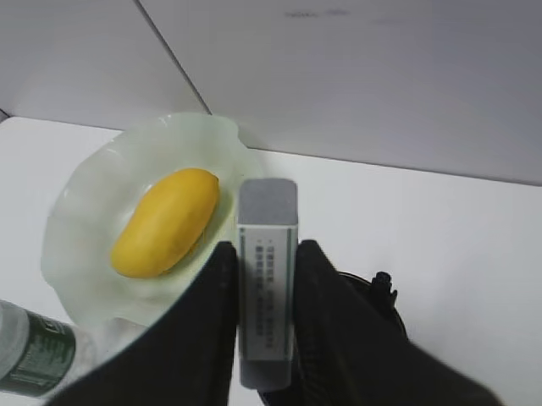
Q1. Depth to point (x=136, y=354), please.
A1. About 6.8 centimeters.

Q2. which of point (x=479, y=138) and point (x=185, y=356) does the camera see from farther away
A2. Point (x=479, y=138).

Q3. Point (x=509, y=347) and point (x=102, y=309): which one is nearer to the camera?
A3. Point (x=509, y=347).

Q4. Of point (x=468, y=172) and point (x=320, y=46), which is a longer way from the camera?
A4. Point (x=468, y=172).

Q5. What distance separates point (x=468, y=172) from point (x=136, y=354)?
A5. About 33.7 centimeters.

